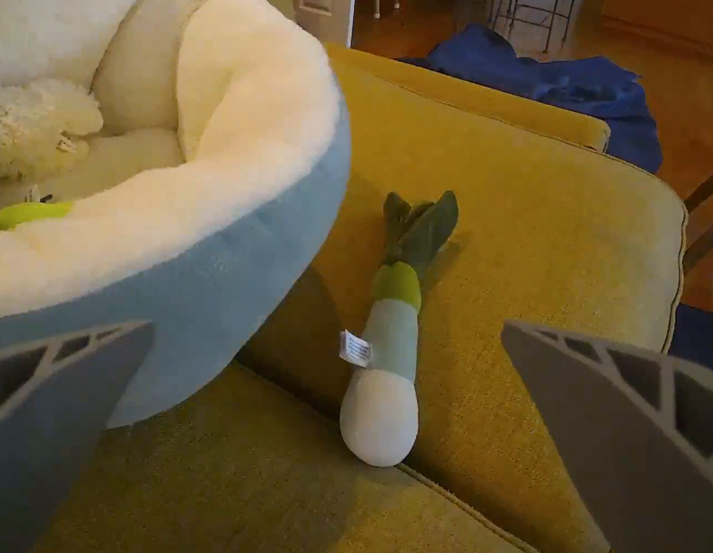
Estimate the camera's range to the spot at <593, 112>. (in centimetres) 237.3 cm
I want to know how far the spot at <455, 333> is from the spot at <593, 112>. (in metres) 2.309 m
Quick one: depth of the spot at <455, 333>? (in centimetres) 45.5 cm
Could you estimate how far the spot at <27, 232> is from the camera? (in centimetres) 20.7 cm
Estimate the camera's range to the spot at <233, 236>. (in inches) 9.7 in
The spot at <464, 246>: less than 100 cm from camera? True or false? true
